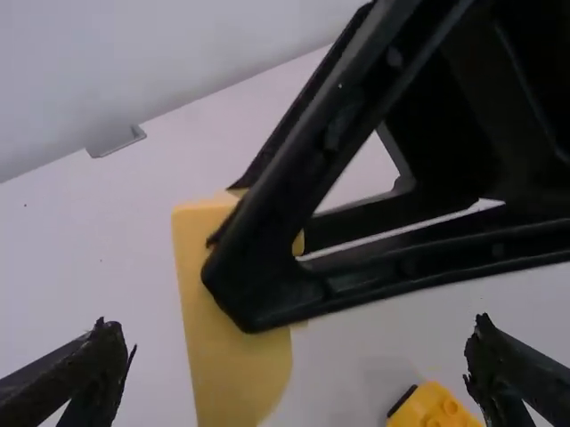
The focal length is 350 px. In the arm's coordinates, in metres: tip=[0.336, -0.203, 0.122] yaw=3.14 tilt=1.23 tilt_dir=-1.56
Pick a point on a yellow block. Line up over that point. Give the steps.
Yellow block: at (240, 369)
Going straight down, the gripper lands at: (294, 342)
Gap right in the picture ≈ -0.013 m
Gap up in the picture ≈ -0.010 m
Picture right, in the arm's axes = (cos(yaw), sin(yaw)) = (cos(3.14), sin(3.14)) = (-1.000, 0.002)
Picture up, in the arm's axes = (-sin(yaw), cos(yaw)) = (-0.002, -1.000)
Move = gap right × picture right + gap up × picture up = -0.013 × (-1.000, 0.002) + (-0.010) × (-0.002, -1.000) = (0.013, 0.010) m
New position = tip + move = (0.336, -0.203) + (0.013, 0.010) = (0.349, -0.193) m
Length of the move = √(0.013² + 0.010²) = 0.016 m
Lined up before moving (within 0.02 m)? 0.016 < 0.02, so yes
